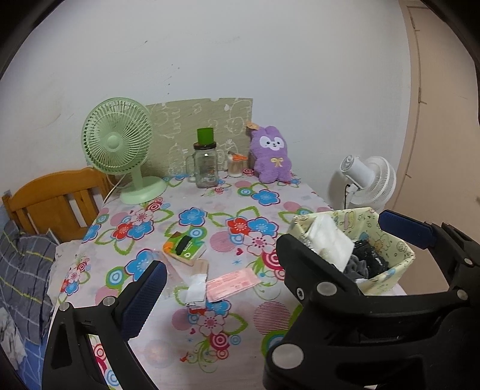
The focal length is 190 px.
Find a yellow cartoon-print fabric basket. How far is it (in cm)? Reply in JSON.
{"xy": [359, 224], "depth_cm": 33.0}
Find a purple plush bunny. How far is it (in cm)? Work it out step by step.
Pixel: (267, 145)
Edge pixels: (255, 158), (287, 151)
Size in pixels = √((287 − 255)² + (158 − 151)²) = 33 px
Physical size ≈ 11.5 cm
Depth = focal length × physical size / size in pixels = 190 × 11.5 / 33 = 66.2 cm
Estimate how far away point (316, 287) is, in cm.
5.3
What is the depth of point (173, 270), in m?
0.314
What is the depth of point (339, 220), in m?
0.312
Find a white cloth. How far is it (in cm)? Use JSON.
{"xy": [330, 244], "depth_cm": 24.9}
